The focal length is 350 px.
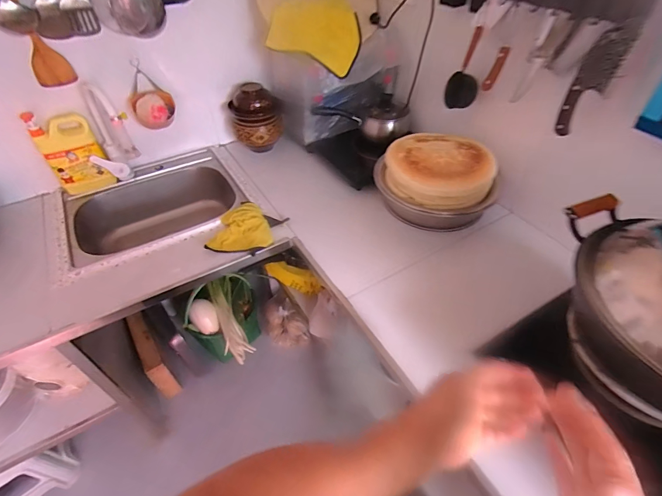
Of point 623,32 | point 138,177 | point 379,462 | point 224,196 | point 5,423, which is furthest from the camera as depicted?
point 224,196

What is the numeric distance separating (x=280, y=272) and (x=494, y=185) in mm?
731

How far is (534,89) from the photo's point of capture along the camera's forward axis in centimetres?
80.9

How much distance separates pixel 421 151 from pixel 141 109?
31.98 inches

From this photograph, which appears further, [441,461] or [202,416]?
[202,416]

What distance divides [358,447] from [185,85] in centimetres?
119.3

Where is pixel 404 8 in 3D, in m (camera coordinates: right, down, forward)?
(0.213, -0.690, 1.007)

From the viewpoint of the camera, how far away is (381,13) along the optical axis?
117.8 centimetres

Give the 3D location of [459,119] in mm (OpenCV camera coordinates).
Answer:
(374, -374, 1015)

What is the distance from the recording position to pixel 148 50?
100.6 centimetres

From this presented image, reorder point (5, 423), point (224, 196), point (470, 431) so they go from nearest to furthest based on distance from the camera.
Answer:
point (470, 431), point (5, 423), point (224, 196)

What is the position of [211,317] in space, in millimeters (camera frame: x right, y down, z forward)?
(-460, 268, 1350)

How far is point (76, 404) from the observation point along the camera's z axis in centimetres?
103.9

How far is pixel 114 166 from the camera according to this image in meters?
1.05

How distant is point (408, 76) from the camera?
115.8cm

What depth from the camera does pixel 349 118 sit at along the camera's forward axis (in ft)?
3.87

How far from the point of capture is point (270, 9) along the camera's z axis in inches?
41.16

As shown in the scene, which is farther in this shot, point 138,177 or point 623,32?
point 138,177

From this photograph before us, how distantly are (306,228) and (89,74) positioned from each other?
73.8 centimetres

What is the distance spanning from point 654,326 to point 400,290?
477 mm

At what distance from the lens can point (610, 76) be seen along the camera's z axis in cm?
66.5

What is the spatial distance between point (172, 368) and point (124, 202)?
66.6cm

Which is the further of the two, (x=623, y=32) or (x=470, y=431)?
(x=623, y=32)
